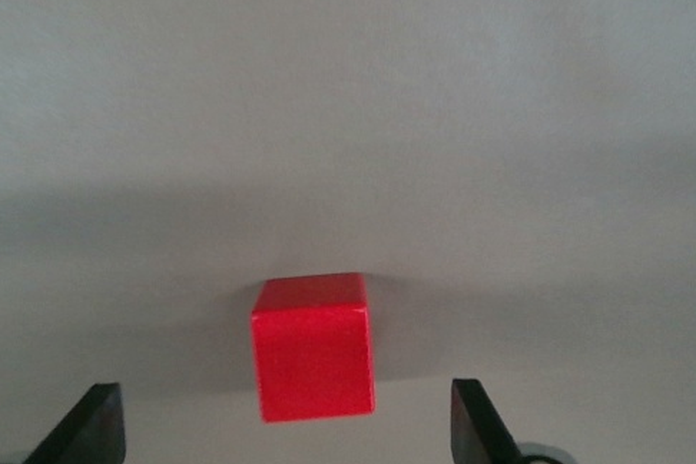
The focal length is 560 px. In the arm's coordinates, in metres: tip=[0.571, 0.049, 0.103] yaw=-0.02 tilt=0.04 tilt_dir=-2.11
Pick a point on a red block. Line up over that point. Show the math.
Red block: at (312, 347)
Where the gripper would land: (303, 314)
Offset right in the image ≈ 0.003 m
Offset up in the image ≈ -0.014 m
Image right, in the arm's axes = (cos(yaw), sin(yaw)) = (cos(-0.02), sin(-0.02)) = (1.000, -0.020)
Image up, in the arm's axes = (-sin(yaw), cos(yaw)) = (0.020, 1.000)
Move = offset right × image right + offset up × image up = 0.003 × (1.000, -0.020) + (-0.014) × (0.020, 1.000) = (0.003, -0.014) m
New position = tip + move = (0.571, 0.049) + (0.003, -0.014) = (0.574, 0.035) m
Length of the move = √(0.003² + (-0.014)²) = 0.014 m
Lined up before moving (within 0.02 m)? 0.014 < 0.02, so yes
